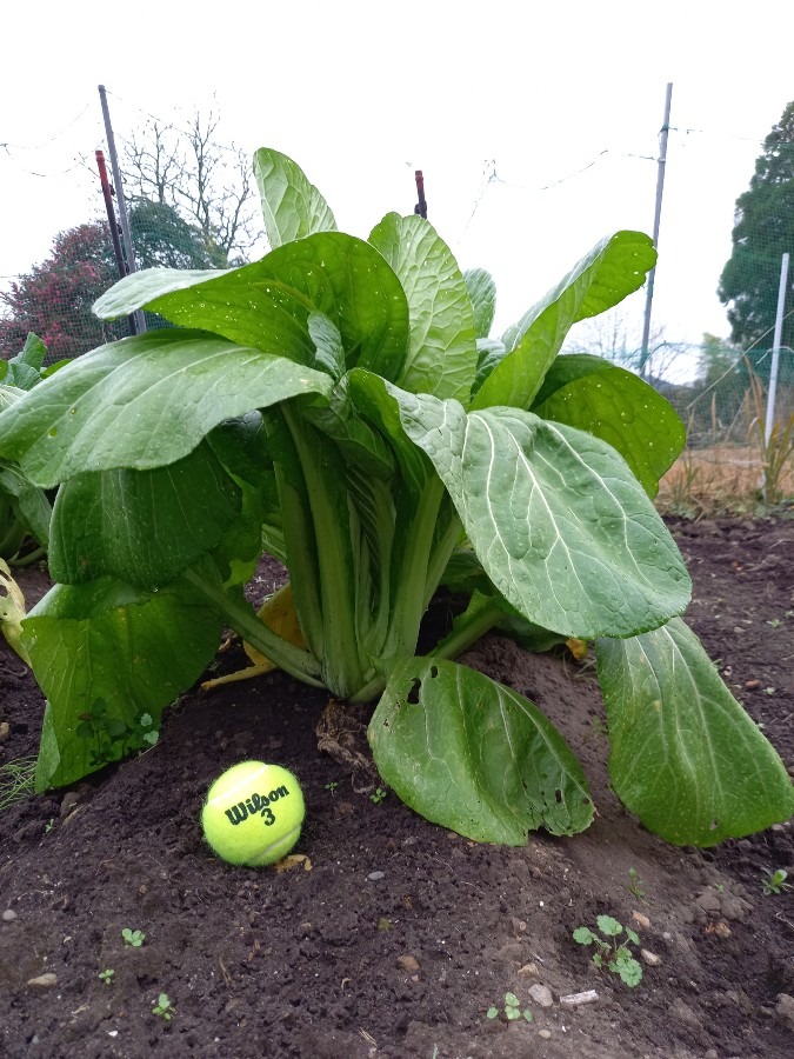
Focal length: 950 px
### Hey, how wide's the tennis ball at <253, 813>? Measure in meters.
I'd estimate 0.067 m.

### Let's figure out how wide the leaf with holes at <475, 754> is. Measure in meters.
Around 0.100 m, I'd say.

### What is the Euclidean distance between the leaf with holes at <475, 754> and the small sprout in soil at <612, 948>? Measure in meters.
Just about 0.142 m.

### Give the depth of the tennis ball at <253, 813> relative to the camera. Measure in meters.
0.573 m from the camera.

